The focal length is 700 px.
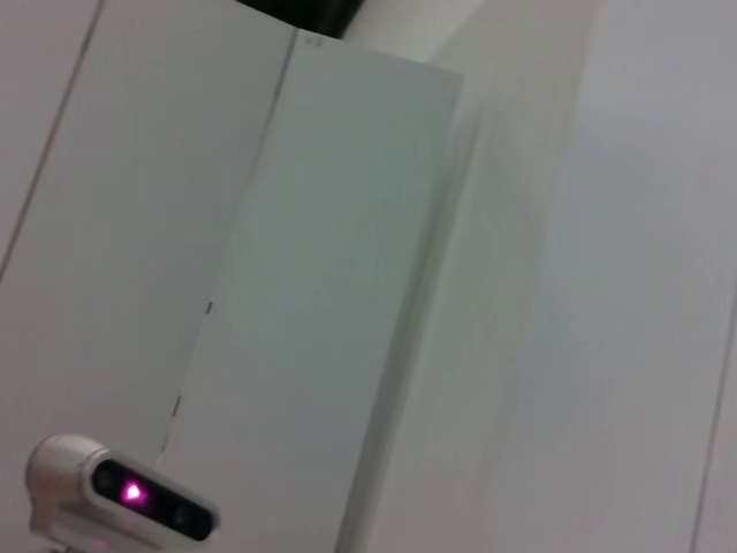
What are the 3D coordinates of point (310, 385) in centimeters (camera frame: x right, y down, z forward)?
(-12.3, 19.8, 130.2)

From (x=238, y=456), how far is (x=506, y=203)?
2.146 ft

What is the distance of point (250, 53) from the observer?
4.577ft

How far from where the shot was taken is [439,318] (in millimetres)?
1271

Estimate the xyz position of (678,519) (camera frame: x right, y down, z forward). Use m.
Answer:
(0.265, 0.209, 0.616)

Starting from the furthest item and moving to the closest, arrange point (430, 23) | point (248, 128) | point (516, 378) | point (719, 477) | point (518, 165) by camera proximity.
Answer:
point (430, 23) > point (248, 128) > point (518, 165) > point (516, 378) > point (719, 477)

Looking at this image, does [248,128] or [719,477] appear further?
[248,128]

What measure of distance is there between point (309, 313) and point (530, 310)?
49.2 centimetres

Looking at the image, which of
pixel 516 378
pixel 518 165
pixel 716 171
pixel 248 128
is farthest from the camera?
pixel 248 128

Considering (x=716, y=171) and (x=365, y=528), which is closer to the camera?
(x=716, y=171)

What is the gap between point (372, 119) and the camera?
1.399 metres

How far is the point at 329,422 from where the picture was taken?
1.294m

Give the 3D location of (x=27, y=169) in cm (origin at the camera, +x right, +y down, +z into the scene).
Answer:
(-62.8, -19.7, 126.7)

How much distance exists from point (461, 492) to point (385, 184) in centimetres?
62.9

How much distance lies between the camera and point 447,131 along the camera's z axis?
140.2 centimetres

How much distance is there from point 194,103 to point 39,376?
57.6 cm

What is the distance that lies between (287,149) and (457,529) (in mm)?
783

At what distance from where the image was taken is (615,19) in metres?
0.994

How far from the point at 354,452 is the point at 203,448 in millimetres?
273

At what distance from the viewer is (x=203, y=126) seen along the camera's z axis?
4.439 feet

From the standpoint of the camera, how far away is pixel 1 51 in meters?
1.271

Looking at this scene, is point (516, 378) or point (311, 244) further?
point (311, 244)

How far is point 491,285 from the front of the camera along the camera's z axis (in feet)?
3.645
